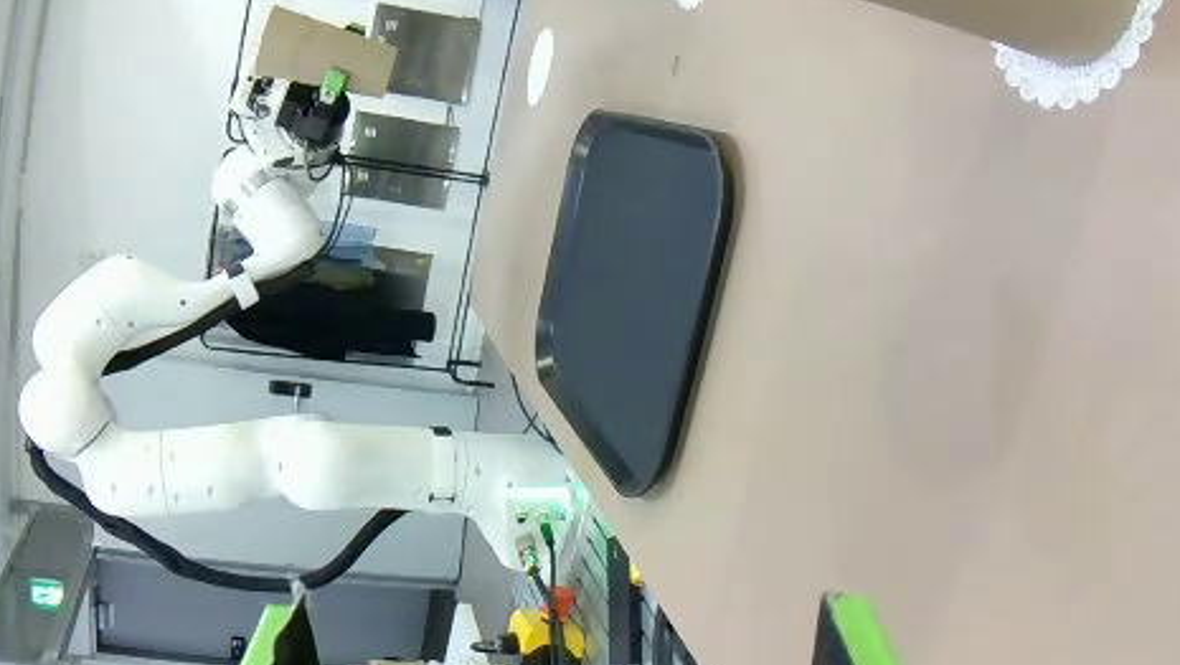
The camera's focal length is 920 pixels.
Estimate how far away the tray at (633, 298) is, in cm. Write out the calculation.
Real size ≈ 26.6 cm
Opposite edges: (598, 462), (665, 124)
Size in pixels = √((665 − 598)² + (462 − 124)²) = 345 px
Distance = focal length × real size / size in pixels = 920 × 26.6 / 345 = 70.9 cm
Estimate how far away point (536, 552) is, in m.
1.150
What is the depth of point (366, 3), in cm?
404.5
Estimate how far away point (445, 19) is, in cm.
415.8
